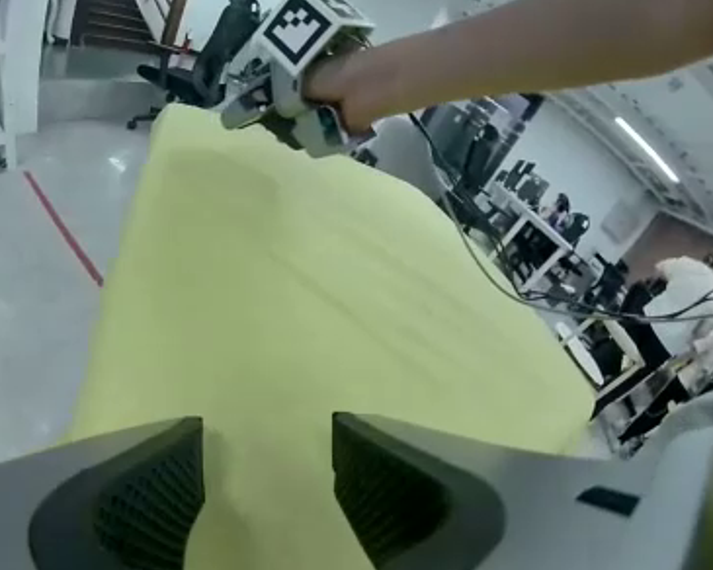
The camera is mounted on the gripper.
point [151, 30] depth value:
265.1cm
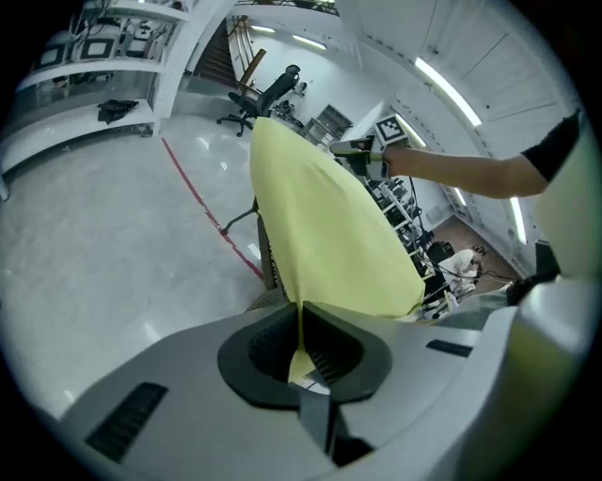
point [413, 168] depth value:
25.9cm
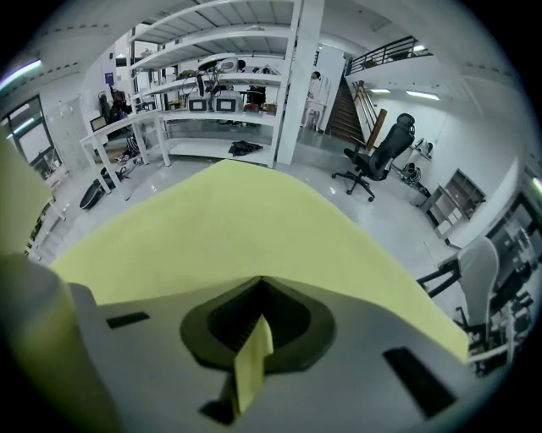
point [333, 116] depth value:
249.9cm
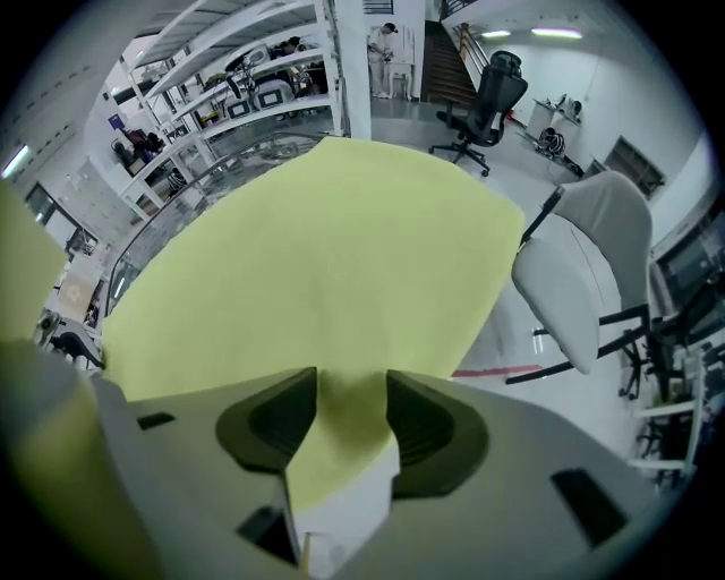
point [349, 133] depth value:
150.0cm
